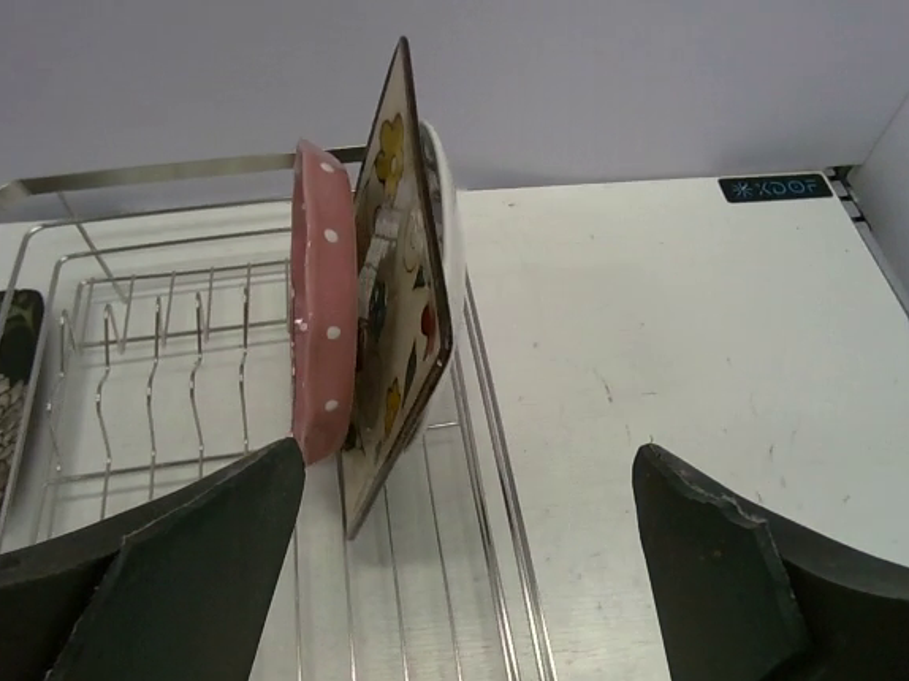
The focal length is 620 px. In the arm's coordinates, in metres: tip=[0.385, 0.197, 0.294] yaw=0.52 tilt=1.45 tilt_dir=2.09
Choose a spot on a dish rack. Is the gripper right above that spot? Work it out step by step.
Dish rack: pixel (406, 640)
Spot straight below the gripper: (484, 652)
Gap right in the picture ≈ -0.048 m
Gap up in the picture ≈ 0.006 m
Picture right, in the arm's axes = (cos(yaw), sin(yaw)) = (cos(0.52), sin(0.52)) = (0.868, 0.497)
Picture up, in the arm's axes = (-sin(yaw), cos(yaw)) = (-0.497, 0.868)
Move = gap right × picture right + gap up × picture up = -0.048 × (0.868, 0.497) + 0.006 × (-0.497, 0.868) = (-0.045, -0.019) m
Target = tip + move = (0.385, 0.197) + (-0.045, -0.019) = (0.340, 0.178) m
Length of the move = √((-0.045)² + (-0.019)²) = 0.049 m
Lined up (within 0.02 m)? 0.049 ≥ 0.02, so no
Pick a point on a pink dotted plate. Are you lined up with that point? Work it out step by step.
Pink dotted plate: pixel (325, 277)
Spot straight below the gripper: (484, 652)
Gap right in the picture ≈ -0.074 m
Gap up in the picture ≈ 0.136 m
Picture right, in the arm's axes = (cos(yaw), sin(yaw)) = (cos(0.52), sin(0.52)) = (0.868, 0.497)
Picture up, in the arm's axes = (-sin(yaw), cos(yaw)) = (-0.497, 0.868)
Move = gap right × picture right + gap up × picture up = -0.074 × (0.868, 0.497) + 0.136 × (-0.497, 0.868) = (-0.132, 0.081) m
Target = tip + move = (0.385, 0.197) + (-0.132, 0.081) = (0.253, 0.278) m
Length of the move = √((-0.132)² + 0.081²) = 0.155 m
Lined up (within 0.02 m)? 0.155 ≥ 0.02, so no
